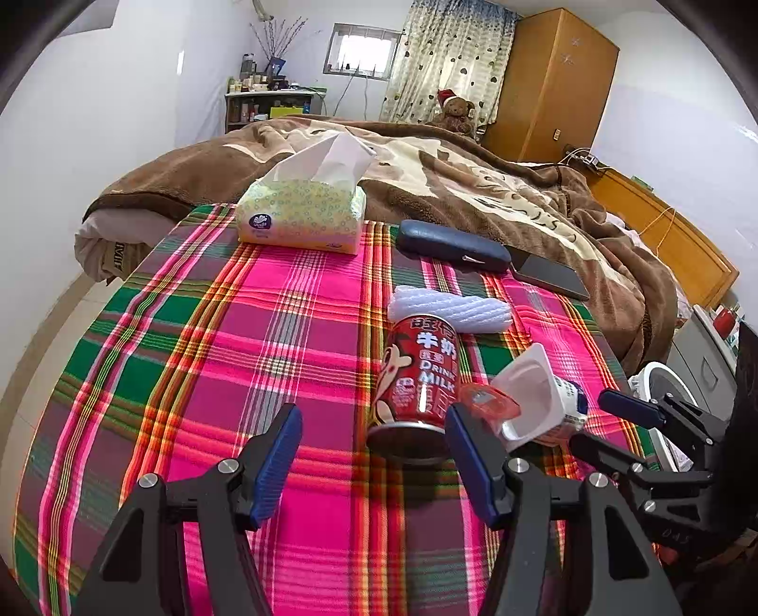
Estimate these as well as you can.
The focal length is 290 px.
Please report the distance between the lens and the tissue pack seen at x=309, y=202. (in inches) approx. 10.7 in
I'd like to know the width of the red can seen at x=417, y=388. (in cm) approx. 4.3 cm
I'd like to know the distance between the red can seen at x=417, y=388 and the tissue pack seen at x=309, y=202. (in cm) approx. 22.3 cm
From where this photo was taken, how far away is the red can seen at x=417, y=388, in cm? approx. 14.6 cm
